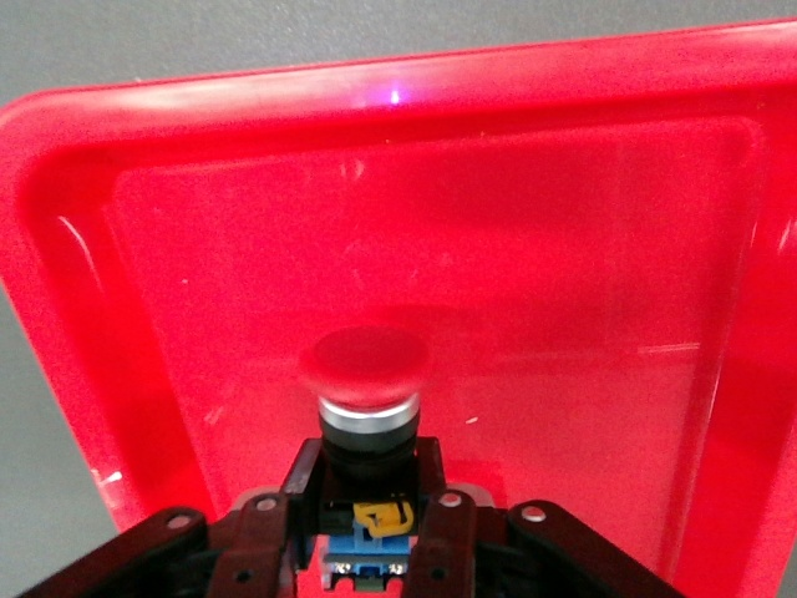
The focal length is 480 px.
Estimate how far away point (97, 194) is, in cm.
15.8
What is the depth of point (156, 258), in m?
0.173
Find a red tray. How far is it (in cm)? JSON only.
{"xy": [570, 211], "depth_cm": 16.2}
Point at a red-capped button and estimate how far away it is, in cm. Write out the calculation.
Position in the image: (366, 368)
Opposite edges: (301, 368), (427, 368)
Apparent size = 427 - 301 = 126 px
Real size ~ 3.6 cm
Depth = focal length * real size / apparent size = 480 * 3.6 / 126 = 13.7 cm
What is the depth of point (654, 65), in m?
0.130
